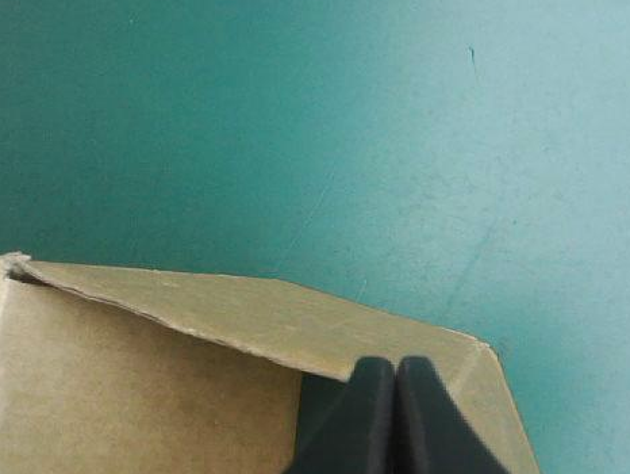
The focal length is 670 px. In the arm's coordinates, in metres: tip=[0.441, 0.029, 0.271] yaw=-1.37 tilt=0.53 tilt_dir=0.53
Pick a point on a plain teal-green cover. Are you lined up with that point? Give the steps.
Plain teal-green cover: at (540, 145)
Where the gripper would land: (463, 355)
Gap right in the picture ~ 0.036 m
Gap up in the picture ~ 0.100 m
Picture right, in the arm's axes = (cos(yaw), sin(yaw)) = (cos(-1.37), sin(-1.37)) = (0.199, -0.980)
Picture up, in the arm's axes = (-sin(yaw), cos(yaw)) = (0.980, 0.199)
Move = gap right * picture right + gap up * picture up = 0.036 * (0.199, -0.980) + 0.100 * (0.980, 0.199) = (0.105, -0.015) m
New position = tip + move = (0.441, 0.029) + (0.105, -0.015) = (0.546, 0.014) m
Distance to move = sqrt(0.105**2 + (-0.015)**2) = 0.106 m
Lined up (within 0.02 m)? 0.106 >= 0.02, so no
